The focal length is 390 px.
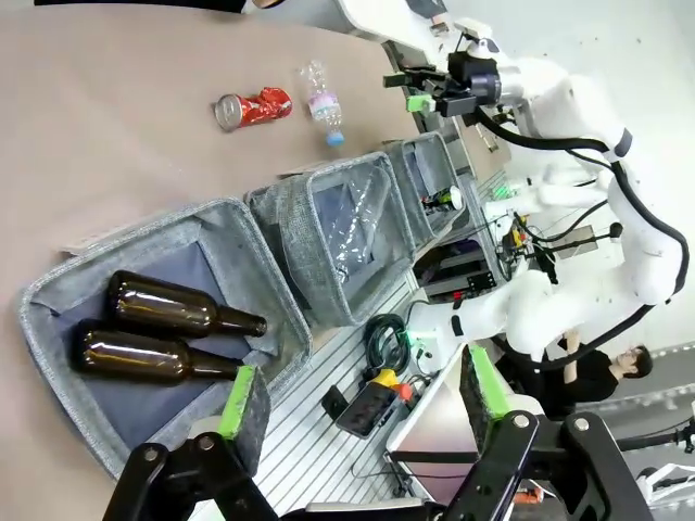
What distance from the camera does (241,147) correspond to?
1.822ft

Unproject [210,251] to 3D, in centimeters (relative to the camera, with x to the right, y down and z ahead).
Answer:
(-16.8, -1.8, 46.4)

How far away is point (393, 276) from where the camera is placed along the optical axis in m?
0.684

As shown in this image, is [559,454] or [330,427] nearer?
[559,454]

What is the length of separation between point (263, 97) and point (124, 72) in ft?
0.723

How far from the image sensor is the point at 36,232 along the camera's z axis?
30.6 cm

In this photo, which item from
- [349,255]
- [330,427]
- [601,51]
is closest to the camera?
[349,255]

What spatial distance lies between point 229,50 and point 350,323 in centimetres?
48.0

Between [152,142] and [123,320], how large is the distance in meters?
0.229

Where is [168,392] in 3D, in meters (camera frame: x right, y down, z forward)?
(-0.198, 0.140, 0.391)

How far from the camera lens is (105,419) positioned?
1.062 ft

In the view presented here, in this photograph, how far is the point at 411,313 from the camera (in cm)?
106.3

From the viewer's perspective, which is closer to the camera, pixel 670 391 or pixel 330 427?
pixel 330 427

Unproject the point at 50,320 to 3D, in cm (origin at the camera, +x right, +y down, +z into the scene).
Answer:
(-28.0, 5.1, 29.5)

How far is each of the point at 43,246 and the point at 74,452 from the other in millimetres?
206

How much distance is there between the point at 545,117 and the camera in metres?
0.557

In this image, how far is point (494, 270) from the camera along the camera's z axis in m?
2.017

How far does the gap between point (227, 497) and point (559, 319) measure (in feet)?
2.756

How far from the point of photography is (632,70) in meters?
2.193

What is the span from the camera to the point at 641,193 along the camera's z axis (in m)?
0.494

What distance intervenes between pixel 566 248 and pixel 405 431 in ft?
6.872

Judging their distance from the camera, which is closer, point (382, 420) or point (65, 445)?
point (65, 445)

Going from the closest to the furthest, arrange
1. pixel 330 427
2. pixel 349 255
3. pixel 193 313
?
1. pixel 193 313
2. pixel 349 255
3. pixel 330 427
